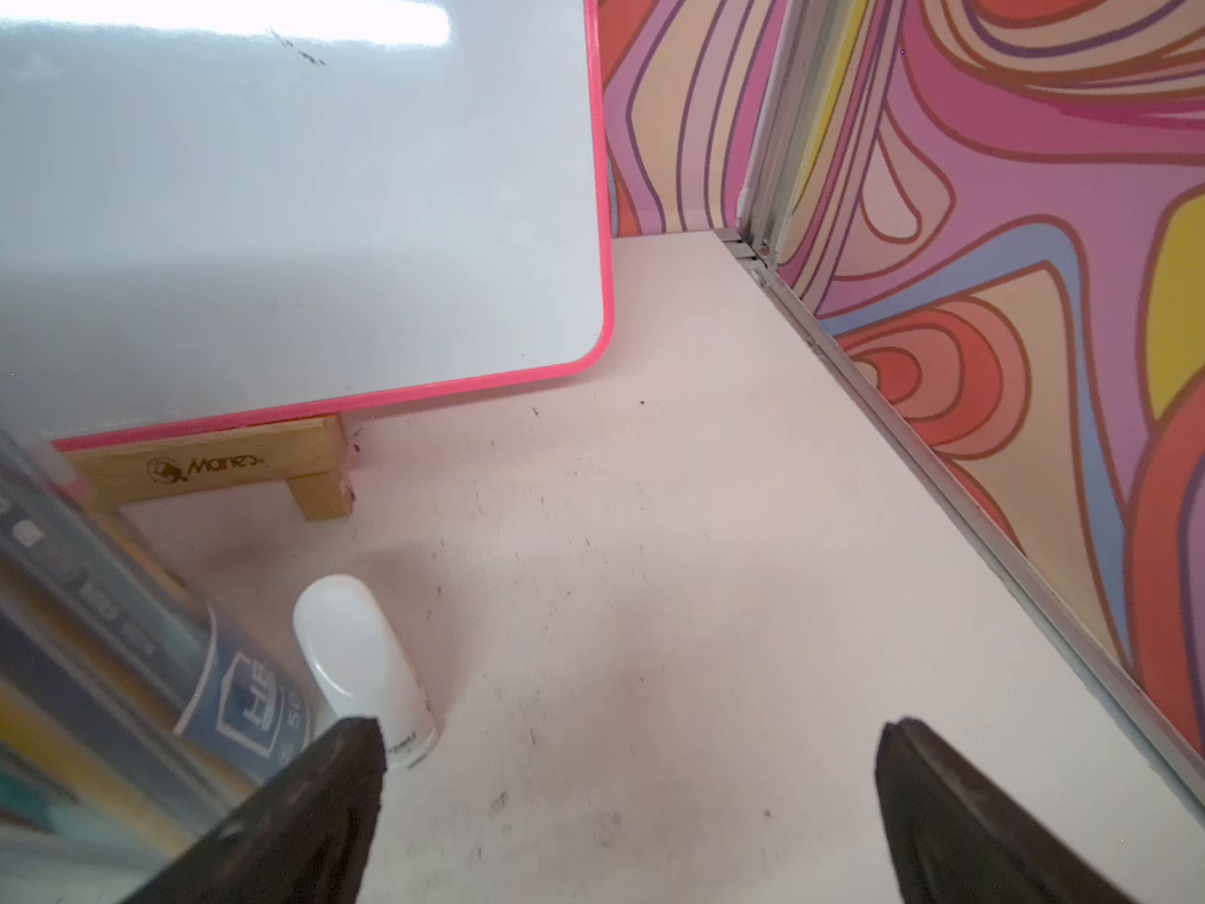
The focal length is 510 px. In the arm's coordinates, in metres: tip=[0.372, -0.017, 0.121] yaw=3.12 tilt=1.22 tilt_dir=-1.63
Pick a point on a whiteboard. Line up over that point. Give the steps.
Whiteboard: pixel (249, 199)
Going straight down, the gripper lands at: (614, 852)
Gap right in the image ≈ -0.147 m
Gap up in the image ≈ 0.160 m
Image right, in the arm's axes = (cos(yaw), sin(yaw)) = (cos(3.12), sin(3.12)) = (-1.000, 0.022)
Image up, in the arm's axes = (-sin(yaw), cos(yaw)) = (-0.022, -1.000)
Move = gap right · image right + gap up · image up = -0.147 · (-1.000, 0.022) + 0.160 · (-0.022, -1.000) = (0.143, -0.163) m
New position = tip + move = (0.372, -0.017) + (0.143, -0.163) = (0.515, -0.180) m
Length of the move = √(0.143² + (-0.163)²) = 0.217 m
Lined up before moving (within 0.02 m)? 0.217 ≥ 0.02, so no
